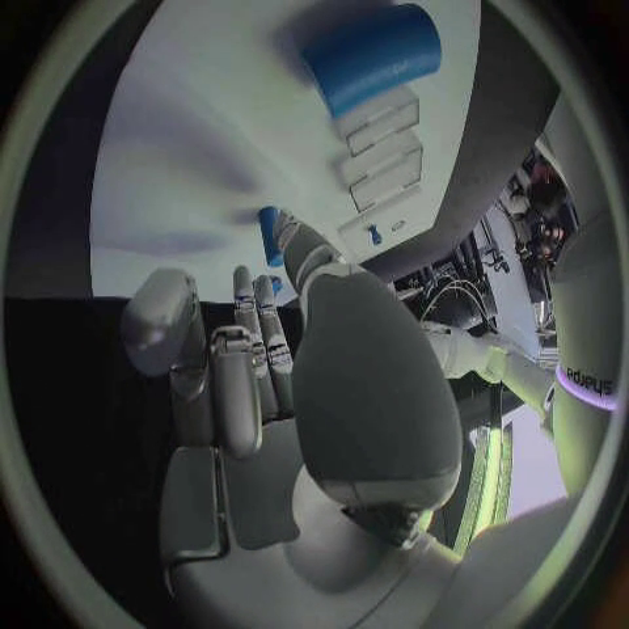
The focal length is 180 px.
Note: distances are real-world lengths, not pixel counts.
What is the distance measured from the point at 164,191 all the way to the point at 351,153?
12.7 centimetres

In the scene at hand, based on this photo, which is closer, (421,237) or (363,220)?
(363,220)

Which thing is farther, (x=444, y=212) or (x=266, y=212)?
(x=444, y=212)

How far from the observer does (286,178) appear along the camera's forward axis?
0.117 meters

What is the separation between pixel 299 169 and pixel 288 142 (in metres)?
0.023

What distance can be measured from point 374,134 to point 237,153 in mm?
89

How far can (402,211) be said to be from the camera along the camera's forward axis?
198 mm

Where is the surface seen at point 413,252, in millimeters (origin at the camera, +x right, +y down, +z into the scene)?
(266, -128, 397)

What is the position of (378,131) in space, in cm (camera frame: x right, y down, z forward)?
(4.6, -9.9, 8.9)

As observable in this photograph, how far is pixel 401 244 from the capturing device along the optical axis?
0.323 m

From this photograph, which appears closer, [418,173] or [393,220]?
[418,173]

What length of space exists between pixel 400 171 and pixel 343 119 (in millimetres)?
61

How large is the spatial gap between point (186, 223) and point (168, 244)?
0.087 ft

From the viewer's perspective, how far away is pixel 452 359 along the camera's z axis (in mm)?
300

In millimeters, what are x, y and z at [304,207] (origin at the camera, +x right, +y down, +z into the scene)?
(-5, -80, 154)

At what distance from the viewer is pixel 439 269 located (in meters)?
1.161

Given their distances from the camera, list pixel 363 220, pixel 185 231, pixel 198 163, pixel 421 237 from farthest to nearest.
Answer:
pixel 421 237, pixel 363 220, pixel 185 231, pixel 198 163

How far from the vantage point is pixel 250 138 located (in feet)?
0.260

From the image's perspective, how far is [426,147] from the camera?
11.4cm

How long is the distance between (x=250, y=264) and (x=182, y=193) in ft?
0.405

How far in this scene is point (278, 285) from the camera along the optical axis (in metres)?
0.285

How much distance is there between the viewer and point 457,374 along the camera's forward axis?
1.022ft

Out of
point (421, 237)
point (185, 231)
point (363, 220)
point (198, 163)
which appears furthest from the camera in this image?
point (421, 237)
